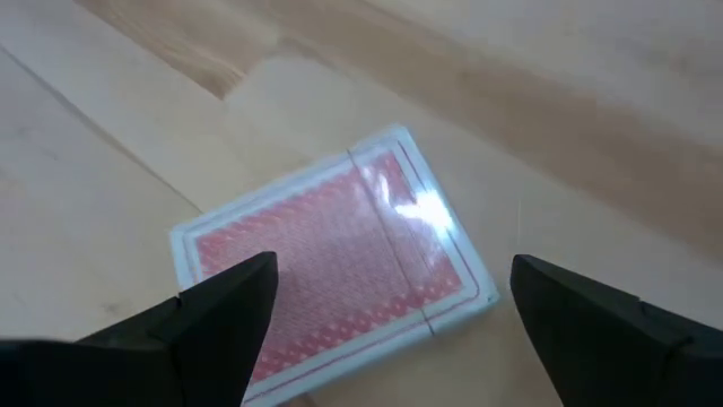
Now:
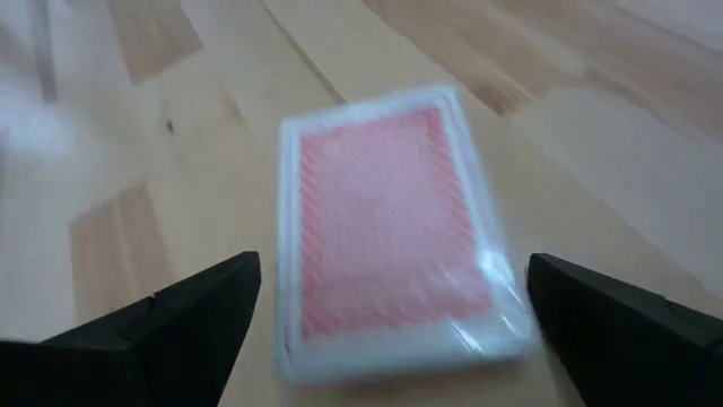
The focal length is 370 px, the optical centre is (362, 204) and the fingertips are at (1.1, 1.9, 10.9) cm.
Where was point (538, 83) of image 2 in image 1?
[246, 60]
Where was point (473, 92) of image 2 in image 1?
[200, 83]
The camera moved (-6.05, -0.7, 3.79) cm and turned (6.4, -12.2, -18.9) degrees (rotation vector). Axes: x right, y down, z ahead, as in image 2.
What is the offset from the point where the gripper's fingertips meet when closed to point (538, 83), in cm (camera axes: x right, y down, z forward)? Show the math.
In image 1: (246, 60)
Lens distortion: small
Without the rotation = (246, 60) rotated by (-6.4, 12.2, 18.9) degrees = (372, 94)
Shift in x = 372 - 538 = -166 px
Pixels from centre = 372 - 362 = 10 px
Depth = (focal length · move right - pixels from centre · move ahead) / shift = (370 · (-6.05) - 10 · 3.79) / (-166) = (-2238.5 - 37.9) / (-166) = -2276.4 / (-166) = 13.7 cm
Right of the camera = (x - centre x) · depth / focal length = (538 - 362) · 13.7 / 370 = 6.5 cm
Down from the camera = (y - centre y) · depth / focal length = (83 - 204) · 13.7 / 370 = -4.5 cm
From the fingertips = (right, down, depth) - fingertips = (6.5, -4.5, 13.7) - (1.1, 1.9, 10.9) = (5.4, -6.4, 2.8) cm
Would the fingertips close on that exact spot? no
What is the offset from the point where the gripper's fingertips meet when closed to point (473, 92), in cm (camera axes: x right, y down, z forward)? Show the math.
In image 1: (200, 83)
Lens distortion: small
Without the rotation = (200, 83) rotated by (-6.4, 12.2, 18.9) degrees = (326, 103)
Shift in x = 326 - 473 = -147 px
Pixels from centre = 326 - 362 = -36 px
Depth = (focal length · move right - pixels from centre · move ahead) / shift = (370 · (-6.05) - (-36) · 3.79) / (-147) = (-2238.5 - (-136.44)) / (-147) = -2102.06 / (-147) = 14.3 cm
Right of the camera = (x - centre x) · depth / focal length = (473 - 362) · 14.3 / 370 = 4.3 cm
Down from the camera = (y - centre y) · depth / focal length = (92 - 204) · 14.3 / 370 = -4.3 cm
From the fingertips = (right, down, depth) - fingertips = (4.3, -4.3, 14.3) - (1.1, 1.9, 10.9) = (3.2, -6.2, 3.4) cm
Would the fingertips close on that exact spot? no
